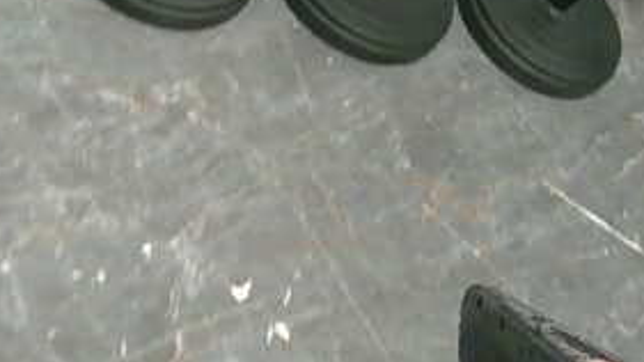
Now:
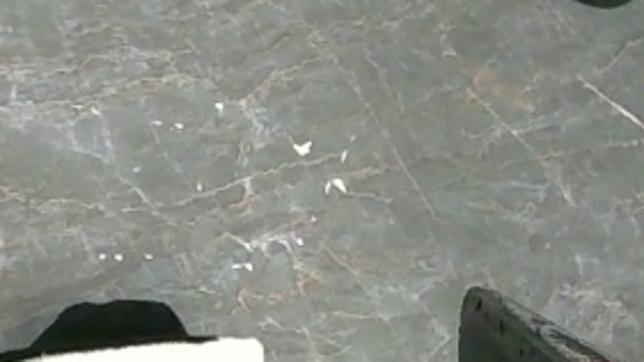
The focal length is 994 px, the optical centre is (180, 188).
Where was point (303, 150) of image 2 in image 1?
[242, 293]
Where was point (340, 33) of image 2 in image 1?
[283, 151]
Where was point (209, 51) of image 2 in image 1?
[136, 184]
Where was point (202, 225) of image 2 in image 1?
out of view
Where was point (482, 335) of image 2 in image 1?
on the gripper
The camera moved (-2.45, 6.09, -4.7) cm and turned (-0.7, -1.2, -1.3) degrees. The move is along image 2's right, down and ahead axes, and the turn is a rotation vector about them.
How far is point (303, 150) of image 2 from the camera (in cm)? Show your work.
Match in image 1: (242, 293)
Lens distortion: small
Without the rotation = (242, 293) rotated by (0.7, 1.2, 1.3) degrees = (261, 283)
Parallax in y = 283 − 150 = 133 px
Pixels from centre = 283 − 188 = 95 px
Depth = (focal length × move down − pixels from centre × move ahead) ÷ parallax = (994 × 6.09 − 95 × (-4.7)) ÷ 133 = (6053.46 − (-446.5)) ÷ 133 = 6499.96 ÷ 133 = 48.9 cm
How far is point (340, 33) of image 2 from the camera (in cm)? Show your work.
Match in image 1: (283, 151)
Lens distortion: small
Without the rotation = (283, 151) rotated by (0.7, 1.2, 1.3) degrees = (305, 141)
Parallax in y = 141 − 33 = 108 px
Pixels from centre = 141 − 188 = -47 px
Depth = (focal length × move down − pixels from centre × move ahead) ÷ parallax = (994 × 6.09 − (-47) × (-4.7)) ÷ 108 = (6053.46 − 220.9) ÷ 108 = 5832.56 ÷ 108 = 54.0 cm
